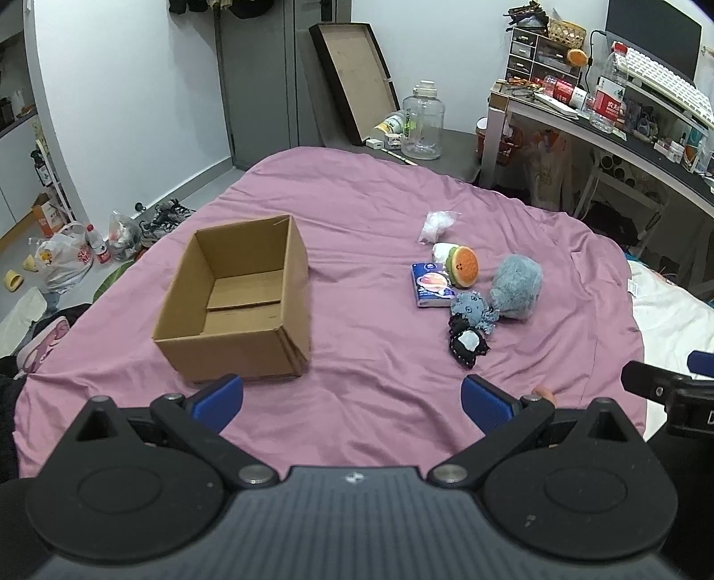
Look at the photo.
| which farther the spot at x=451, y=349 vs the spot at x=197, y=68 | The spot at x=197, y=68. |
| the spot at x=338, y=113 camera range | 90 centimeters. |
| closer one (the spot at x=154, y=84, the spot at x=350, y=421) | The spot at x=350, y=421. |
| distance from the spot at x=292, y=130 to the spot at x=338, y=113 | 65 centimeters. |
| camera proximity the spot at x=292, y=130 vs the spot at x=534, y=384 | The spot at x=534, y=384. |
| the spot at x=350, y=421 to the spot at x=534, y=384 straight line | 24 centimeters. |
